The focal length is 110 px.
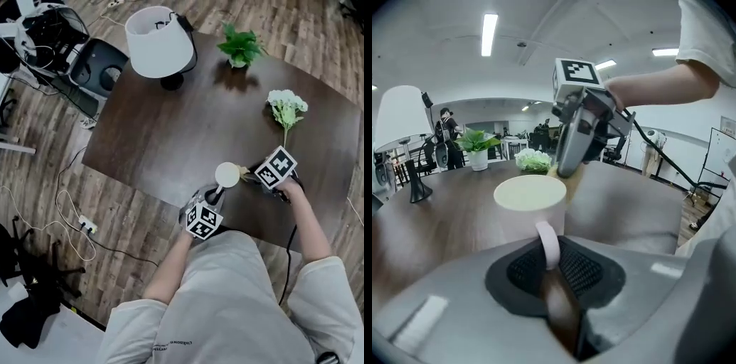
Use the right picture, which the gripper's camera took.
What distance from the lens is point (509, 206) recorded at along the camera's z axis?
9.9 centimetres

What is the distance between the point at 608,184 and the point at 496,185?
381mm

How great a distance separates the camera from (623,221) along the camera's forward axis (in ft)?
0.620

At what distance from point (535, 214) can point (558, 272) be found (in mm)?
85

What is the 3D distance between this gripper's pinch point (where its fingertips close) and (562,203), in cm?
3.2

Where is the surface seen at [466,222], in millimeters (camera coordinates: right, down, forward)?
(-171, 81, 168)

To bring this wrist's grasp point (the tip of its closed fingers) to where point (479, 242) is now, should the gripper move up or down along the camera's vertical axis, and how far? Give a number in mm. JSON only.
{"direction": "down", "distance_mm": 42}

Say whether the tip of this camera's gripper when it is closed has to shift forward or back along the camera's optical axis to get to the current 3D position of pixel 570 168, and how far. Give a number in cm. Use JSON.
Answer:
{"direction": "forward", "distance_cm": 3.9}

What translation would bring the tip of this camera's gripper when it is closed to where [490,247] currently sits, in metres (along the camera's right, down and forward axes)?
(-0.099, 0.044, 0.021)

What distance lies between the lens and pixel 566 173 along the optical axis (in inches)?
5.96

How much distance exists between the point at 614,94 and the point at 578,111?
0.079m

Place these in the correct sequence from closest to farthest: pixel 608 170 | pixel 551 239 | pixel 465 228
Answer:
pixel 551 239
pixel 465 228
pixel 608 170

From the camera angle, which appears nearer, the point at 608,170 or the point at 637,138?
the point at 608,170

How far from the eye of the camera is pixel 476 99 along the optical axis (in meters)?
2.259

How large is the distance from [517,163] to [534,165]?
78 millimetres

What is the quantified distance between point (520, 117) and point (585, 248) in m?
4.925

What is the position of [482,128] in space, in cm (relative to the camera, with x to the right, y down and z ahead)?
(-270.7, -206.7, 337.9)

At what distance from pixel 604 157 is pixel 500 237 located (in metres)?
3.830

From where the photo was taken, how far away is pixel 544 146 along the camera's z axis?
10.735 feet

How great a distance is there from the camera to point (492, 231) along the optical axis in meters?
0.160

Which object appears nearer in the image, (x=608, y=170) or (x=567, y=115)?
(x=567, y=115)

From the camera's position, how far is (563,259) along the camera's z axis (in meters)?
0.088

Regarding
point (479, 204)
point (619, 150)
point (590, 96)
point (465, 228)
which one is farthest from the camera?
point (619, 150)

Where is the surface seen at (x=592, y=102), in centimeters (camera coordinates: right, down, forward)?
(5.5, -11.4, 12.8)

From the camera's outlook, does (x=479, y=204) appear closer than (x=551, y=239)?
No

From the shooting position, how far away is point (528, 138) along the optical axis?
3.478 metres

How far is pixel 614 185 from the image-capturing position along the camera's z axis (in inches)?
13.78
